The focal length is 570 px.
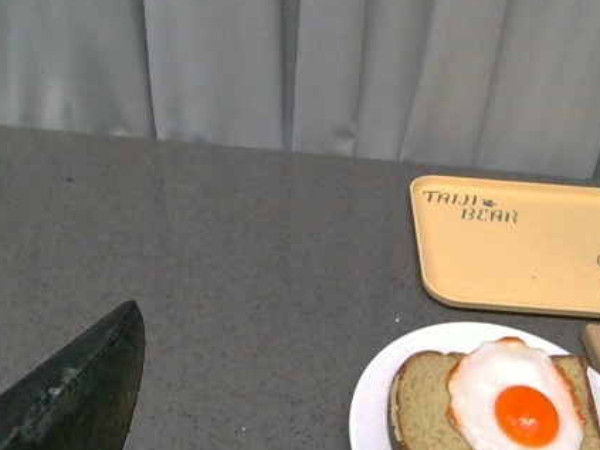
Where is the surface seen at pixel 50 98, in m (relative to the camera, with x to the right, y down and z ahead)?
(-0.339, -0.172, 0.779)

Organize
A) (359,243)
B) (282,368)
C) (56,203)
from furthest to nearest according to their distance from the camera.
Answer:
1. (56,203)
2. (359,243)
3. (282,368)

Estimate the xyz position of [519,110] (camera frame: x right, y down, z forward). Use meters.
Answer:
(0.273, -0.143, 0.690)

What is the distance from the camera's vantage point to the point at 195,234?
599 millimetres

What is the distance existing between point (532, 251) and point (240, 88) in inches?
15.77

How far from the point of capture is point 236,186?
683mm

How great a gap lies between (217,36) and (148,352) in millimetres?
398

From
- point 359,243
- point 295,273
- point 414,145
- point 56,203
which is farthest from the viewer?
point 414,145

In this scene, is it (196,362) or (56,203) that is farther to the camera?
(56,203)

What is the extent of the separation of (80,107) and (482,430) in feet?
2.121

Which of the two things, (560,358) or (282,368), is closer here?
(560,358)

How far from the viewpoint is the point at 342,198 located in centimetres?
67.0

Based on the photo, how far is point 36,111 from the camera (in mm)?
792

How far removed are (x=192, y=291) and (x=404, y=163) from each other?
357 mm

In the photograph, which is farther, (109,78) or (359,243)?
(109,78)

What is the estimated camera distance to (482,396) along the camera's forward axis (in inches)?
14.07

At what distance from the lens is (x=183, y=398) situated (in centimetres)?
42.3

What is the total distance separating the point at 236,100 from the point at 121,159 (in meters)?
0.165

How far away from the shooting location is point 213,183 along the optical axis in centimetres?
68.8

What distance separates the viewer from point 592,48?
0.635 m

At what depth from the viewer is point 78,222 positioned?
611mm

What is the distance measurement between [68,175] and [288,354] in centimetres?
39.2

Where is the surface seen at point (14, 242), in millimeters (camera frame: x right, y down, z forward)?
(-287, 17, 580)
